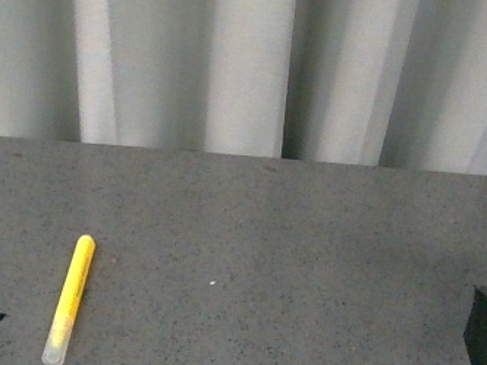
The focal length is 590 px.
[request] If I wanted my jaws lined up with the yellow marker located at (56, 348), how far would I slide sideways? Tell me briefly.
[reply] 0.088 meters left, more or less.
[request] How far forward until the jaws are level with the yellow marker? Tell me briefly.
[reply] Approximately 0.219 meters.
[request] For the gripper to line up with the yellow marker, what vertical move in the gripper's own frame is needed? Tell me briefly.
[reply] Shift 0.231 meters down to line up.
